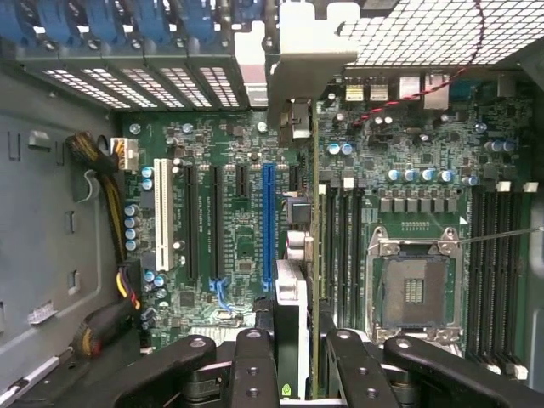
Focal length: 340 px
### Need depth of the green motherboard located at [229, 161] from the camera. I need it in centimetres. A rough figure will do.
26 centimetres

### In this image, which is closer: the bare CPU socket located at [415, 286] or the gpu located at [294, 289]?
the gpu

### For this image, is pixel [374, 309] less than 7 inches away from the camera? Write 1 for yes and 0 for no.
0

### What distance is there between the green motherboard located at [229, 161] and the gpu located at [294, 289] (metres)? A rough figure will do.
0.16 metres

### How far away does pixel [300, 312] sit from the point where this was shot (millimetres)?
121 millimetres

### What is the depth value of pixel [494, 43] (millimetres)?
186 millimetres

